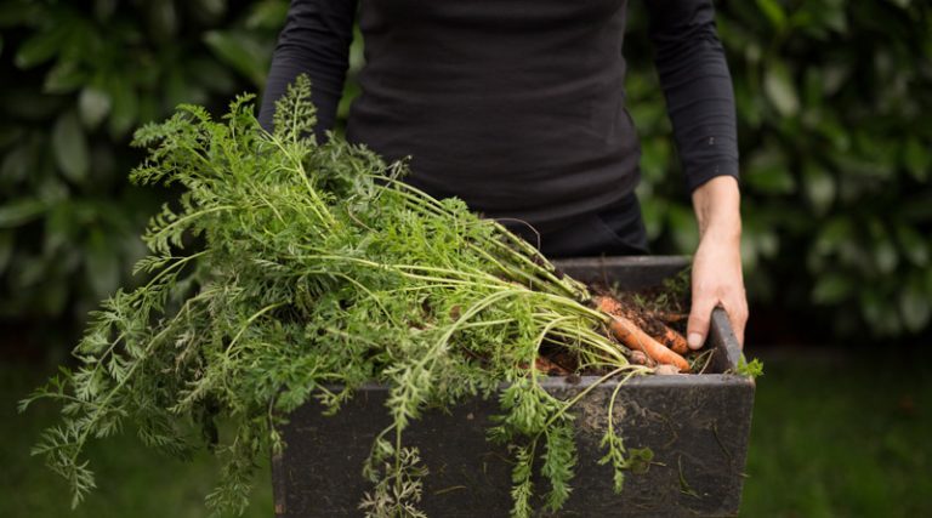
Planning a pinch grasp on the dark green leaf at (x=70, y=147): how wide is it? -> About 0.05 meters.
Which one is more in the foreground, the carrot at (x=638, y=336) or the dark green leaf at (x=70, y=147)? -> The carrot.
